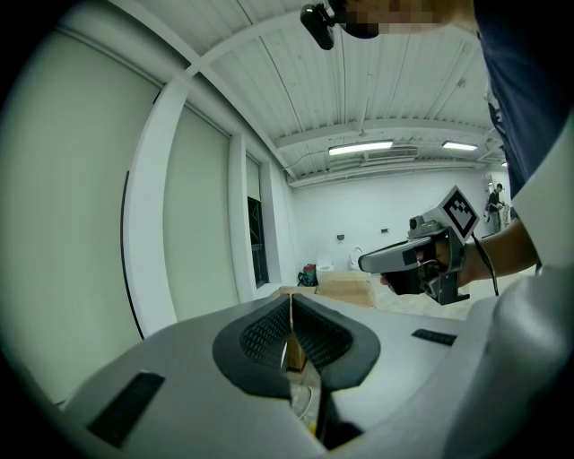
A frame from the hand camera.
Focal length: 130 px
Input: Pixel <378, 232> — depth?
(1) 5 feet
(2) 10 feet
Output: (2) 10 feet
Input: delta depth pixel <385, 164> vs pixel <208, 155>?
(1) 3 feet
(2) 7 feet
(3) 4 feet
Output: (3) 4 feet
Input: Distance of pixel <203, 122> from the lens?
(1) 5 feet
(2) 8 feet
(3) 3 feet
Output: (3) 3 feet
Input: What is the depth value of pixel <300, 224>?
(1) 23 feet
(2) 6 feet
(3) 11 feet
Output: (3) 11 feet
